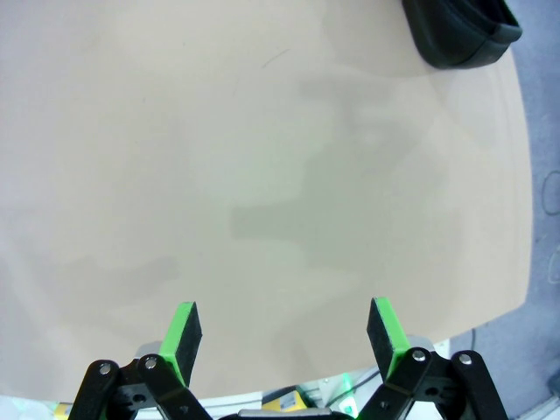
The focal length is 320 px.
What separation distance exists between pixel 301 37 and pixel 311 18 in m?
0.020

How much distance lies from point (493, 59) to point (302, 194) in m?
0.203

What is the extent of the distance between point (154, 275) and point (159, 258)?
0.78 inches

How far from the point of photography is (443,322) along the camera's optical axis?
1.050 feet

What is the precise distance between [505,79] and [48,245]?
20.59 inches

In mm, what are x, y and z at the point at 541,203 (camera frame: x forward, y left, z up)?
(1191, -1290, 66)

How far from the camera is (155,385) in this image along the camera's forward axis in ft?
0.252

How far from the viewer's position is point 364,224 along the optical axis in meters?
0.287

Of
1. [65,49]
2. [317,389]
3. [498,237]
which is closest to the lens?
[65,49]

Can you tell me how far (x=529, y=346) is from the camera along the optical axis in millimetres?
1444

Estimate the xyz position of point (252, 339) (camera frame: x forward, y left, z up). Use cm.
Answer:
(31.6, 2.9, -12.8)

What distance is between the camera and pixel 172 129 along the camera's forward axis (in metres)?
0.260

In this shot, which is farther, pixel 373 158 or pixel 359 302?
pixel 359 302

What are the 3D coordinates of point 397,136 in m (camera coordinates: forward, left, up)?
(0.267, -0.106, 0.073)

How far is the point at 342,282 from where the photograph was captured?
0.988 feet

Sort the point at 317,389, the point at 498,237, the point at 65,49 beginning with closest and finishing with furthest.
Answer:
the point at 65,49 < the point at 498,237 < the point at 317,389

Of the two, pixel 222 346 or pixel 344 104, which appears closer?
pixel 344 104

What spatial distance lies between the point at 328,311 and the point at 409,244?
4.13 inches

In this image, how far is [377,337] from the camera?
114 mm

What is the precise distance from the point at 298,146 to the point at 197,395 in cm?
30.9

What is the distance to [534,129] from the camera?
110.7cm

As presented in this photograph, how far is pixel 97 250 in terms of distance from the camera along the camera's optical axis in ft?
0.941

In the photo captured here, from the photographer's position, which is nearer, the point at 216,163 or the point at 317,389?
the point at 216,163
